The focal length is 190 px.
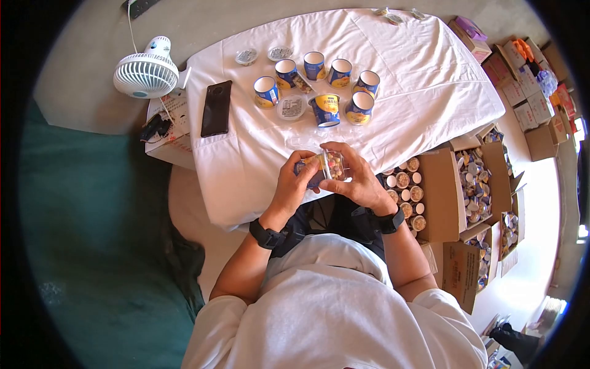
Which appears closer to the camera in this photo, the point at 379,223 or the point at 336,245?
the point at 379,223

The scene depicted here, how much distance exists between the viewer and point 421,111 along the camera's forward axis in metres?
0.413

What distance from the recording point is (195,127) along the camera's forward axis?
16.35 inches

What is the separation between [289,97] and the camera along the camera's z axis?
401 mm

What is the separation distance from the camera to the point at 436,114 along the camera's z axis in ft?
1.366

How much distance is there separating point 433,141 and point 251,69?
0.524m

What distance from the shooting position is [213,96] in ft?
1.368

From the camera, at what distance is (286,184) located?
30.0 centimetres

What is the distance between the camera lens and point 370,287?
0.242m

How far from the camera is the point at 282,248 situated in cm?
33.6

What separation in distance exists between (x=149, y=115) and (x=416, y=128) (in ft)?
2.935

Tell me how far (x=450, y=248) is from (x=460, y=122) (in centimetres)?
73.6

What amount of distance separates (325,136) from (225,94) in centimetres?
28.2

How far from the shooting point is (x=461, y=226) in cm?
68.8

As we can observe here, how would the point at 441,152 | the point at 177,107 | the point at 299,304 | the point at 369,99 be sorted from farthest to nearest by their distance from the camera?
the point at 441,152, the point at 177,107, the point at 369,99, the point at 299,304

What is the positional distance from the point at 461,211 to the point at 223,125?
41.19 inches

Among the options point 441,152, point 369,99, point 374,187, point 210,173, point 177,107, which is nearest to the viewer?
point 374,187

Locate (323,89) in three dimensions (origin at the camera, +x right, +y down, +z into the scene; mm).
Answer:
(47, -234, 419)

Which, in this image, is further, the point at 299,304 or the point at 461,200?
the point at 461,200

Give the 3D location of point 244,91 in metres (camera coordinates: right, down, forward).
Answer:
(-0.152, -0.238, 0.422)

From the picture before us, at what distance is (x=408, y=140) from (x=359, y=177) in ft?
0.719

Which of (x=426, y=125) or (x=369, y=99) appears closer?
(x=369, y=99)

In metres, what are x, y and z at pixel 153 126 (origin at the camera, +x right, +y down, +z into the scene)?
(-0.535, -0.207, 0.485)
